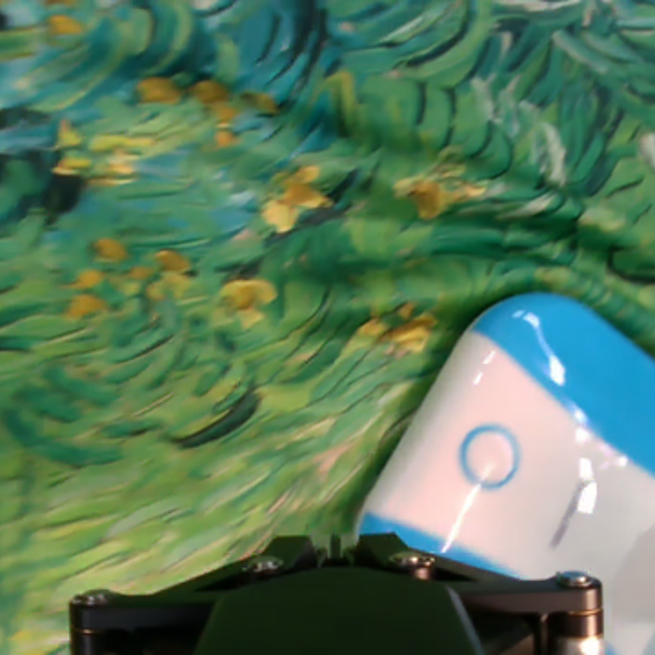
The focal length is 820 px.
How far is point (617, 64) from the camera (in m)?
0.41
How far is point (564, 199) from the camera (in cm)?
39.0
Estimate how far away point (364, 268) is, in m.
0.35
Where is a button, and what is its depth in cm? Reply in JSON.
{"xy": [490, 453], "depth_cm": 34.7}
